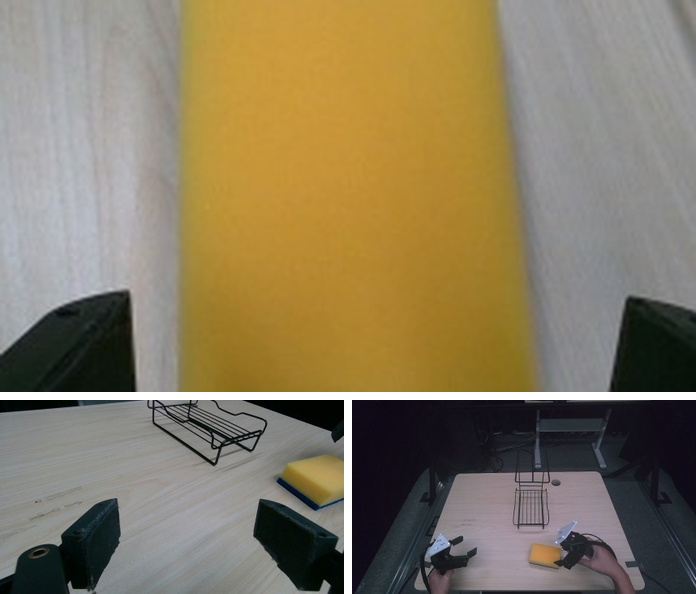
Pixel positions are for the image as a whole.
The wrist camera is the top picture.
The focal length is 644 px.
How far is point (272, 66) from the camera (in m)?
0.136
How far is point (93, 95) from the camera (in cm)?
17.1
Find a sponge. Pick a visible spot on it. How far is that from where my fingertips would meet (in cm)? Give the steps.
Where the fingertips would meet: at (359, 316), depth ≈ 11.2 cm
Sponge: at (355, 175), depth ≈ 13.1 cm
Ahead = object depth - fingertip depth = 13.1 - 11.2 = 1.9 cm
Right of the fingertips ≈ 0.1 cm
Down from the fingertips ≈ -2.8 cm
Distance = √(ahead² + right² + down²) = √(1.9² + 0.1² + (-2.8)²) = 3.4 cm
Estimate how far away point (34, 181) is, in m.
0.167
